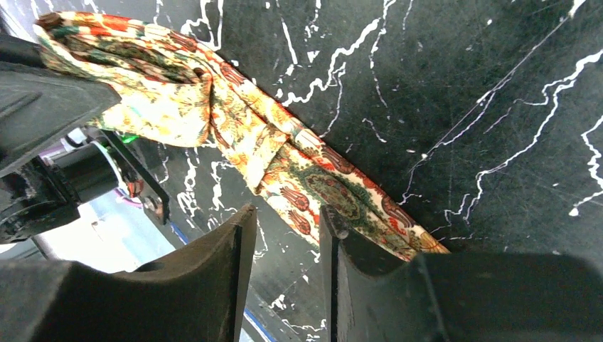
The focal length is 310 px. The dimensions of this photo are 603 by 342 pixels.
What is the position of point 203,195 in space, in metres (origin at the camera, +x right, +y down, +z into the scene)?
(-0.088, 0.019, 0.274)

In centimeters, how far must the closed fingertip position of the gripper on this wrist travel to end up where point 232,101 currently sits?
7.0

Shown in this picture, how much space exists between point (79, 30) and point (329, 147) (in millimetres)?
146

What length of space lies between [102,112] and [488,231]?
0.666 feet

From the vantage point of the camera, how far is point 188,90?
0.168 meters

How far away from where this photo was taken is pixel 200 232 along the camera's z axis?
1.072ft

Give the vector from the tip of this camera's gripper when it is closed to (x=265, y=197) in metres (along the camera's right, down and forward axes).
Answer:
(-0.014, -0.004, 0.035)

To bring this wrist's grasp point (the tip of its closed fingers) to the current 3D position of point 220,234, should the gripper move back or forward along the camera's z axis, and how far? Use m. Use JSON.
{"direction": "back", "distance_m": 0.047}

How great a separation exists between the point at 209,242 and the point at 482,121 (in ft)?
0.311

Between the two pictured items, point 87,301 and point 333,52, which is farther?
point 333,52

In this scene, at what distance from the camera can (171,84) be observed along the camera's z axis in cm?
16.4

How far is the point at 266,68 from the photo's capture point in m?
0.149

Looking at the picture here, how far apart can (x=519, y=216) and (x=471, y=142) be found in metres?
0.031

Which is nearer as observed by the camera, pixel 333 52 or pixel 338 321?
pixel 338 321

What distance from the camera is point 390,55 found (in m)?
0.108

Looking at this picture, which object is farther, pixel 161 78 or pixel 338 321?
pixel 161 78

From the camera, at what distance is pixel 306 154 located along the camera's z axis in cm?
15.5

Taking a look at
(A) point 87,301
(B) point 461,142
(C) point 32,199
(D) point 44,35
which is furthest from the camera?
(C) point 32,199

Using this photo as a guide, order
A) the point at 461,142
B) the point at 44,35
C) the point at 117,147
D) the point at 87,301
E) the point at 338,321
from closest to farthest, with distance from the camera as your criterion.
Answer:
the point at 87,301
the point at 338,321
the point at 461,142
the point at 44,35
the point at 117,147

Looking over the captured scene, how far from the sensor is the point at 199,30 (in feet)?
0.551

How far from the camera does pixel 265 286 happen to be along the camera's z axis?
280 millimetres

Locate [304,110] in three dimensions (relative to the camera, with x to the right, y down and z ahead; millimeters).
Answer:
(1, -30, 146)

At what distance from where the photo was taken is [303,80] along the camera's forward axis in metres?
0.138

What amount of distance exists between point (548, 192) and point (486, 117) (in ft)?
0.099

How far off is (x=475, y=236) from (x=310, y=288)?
13.8 centimetres

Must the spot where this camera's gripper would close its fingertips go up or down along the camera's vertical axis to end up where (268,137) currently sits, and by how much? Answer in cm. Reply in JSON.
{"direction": "up", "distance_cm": 3.7}

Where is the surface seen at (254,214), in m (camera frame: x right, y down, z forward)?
(-0.023, 0.019, 0.148)
